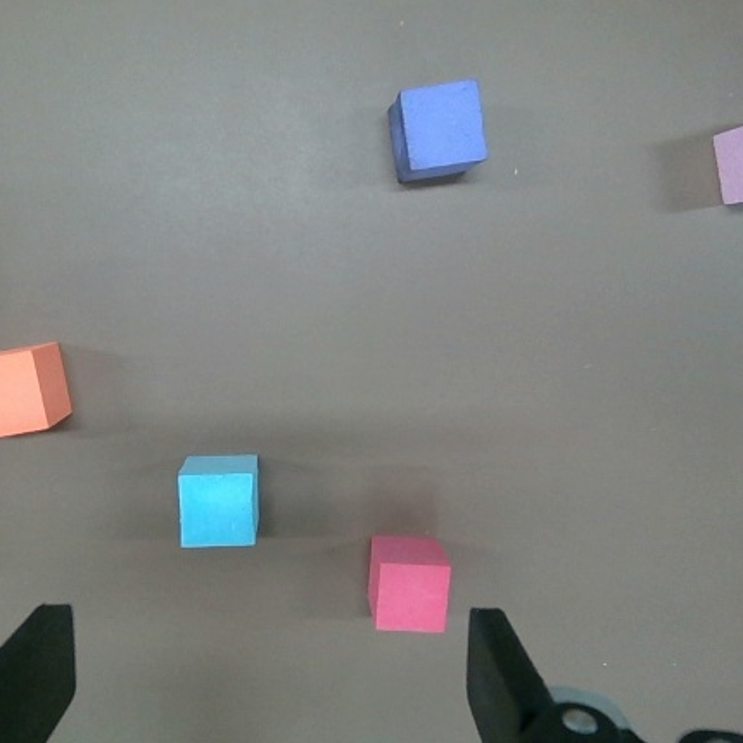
**Question:** In which direction, leftward or rightward from the camera, would a sideways sweep of the resting blue cube at <436, 121> bring it into contact with the sky-blue block at <216, 484>?
**Answer:** Leftward

**Question:** When the wrist drifts left in the image from above the red block at <408, 569>, is it going away from or toward the sky-blue block at <216, 484>?
**Answer:** Toward

